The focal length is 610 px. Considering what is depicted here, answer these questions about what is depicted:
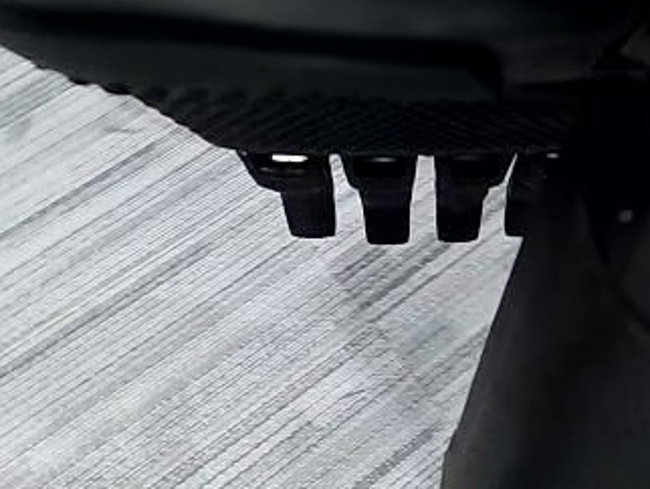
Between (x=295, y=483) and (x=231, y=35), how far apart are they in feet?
1.859

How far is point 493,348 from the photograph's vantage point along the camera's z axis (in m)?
0.067

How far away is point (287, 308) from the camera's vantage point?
633 millimetres

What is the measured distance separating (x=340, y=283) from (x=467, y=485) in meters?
0.567

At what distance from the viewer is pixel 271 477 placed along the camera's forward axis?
57.5 centimetres

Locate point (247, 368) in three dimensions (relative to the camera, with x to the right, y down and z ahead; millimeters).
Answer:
(-75, 124, 615)

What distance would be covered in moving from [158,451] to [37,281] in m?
0.215

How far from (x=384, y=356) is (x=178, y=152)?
0.315 m

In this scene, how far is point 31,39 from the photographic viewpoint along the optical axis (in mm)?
64

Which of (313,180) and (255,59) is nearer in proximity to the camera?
(255,59)

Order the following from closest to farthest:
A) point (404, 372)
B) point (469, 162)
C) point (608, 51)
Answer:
point (608, 51)
point (469, 162)
point (404, 372)

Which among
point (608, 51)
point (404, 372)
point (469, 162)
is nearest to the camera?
point (608, 51)

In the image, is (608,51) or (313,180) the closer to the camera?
(608,51)

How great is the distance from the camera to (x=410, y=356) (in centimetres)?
59.9

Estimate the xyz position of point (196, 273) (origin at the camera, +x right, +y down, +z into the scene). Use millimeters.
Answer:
(-127, 33, 658)

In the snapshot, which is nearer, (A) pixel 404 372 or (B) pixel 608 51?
(B) pixel 608 51

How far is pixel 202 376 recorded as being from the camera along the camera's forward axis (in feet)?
2.027

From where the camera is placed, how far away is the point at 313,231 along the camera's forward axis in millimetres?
171

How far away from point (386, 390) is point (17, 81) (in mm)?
530

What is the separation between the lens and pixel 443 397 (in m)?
0.581

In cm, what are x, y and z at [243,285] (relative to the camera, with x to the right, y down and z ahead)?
(-8.0, 4.4, 64.7)

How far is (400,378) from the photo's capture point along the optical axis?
1.944 feet

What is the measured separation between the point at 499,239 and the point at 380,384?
0.199m
